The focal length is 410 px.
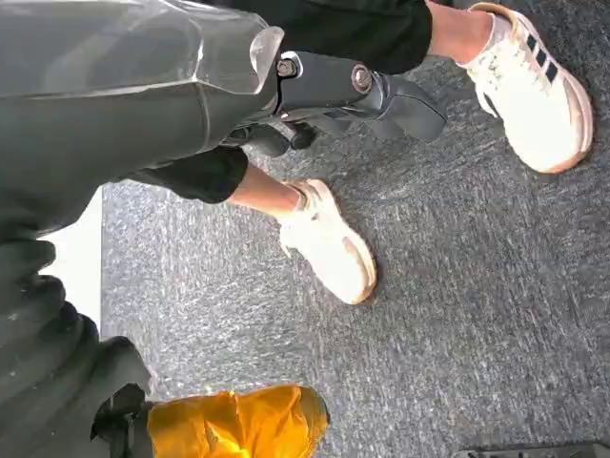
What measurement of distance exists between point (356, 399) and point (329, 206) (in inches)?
12.85

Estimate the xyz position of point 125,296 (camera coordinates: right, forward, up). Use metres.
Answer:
(-0.506, 1.209, -0.191)

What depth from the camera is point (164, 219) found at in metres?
1.125

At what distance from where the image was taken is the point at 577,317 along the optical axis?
469mm

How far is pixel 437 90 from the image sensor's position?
64.2 cm

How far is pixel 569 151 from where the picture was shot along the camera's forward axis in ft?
1.572

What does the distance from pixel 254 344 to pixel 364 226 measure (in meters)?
0.341

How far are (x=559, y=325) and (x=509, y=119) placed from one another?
0.275 metres

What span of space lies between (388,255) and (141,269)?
0.773 metres

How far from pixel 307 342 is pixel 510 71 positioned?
1.771 feet

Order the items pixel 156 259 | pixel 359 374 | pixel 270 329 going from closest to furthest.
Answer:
1. pixel 359 374
2. pixel 270 329
3. pixel 156 259

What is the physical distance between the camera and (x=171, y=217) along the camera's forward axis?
3.622 feet

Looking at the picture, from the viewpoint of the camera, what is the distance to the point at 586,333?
0.460m

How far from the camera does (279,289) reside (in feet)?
2.662

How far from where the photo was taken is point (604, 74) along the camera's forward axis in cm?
48.5

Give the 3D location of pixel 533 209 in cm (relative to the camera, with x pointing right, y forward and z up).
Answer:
(30.4, 52.0, 2.6)

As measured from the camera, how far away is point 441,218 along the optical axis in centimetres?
60.6

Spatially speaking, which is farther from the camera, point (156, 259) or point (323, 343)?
point (156, 259)

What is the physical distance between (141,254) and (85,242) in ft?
1.020

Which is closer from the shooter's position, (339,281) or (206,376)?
(339,281)

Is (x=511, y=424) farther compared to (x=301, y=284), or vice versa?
(x=301, y=284)

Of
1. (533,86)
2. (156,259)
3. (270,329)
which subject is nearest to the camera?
(533,86)

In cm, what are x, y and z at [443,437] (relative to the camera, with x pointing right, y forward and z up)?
(19.7, 55.9, -29.6)
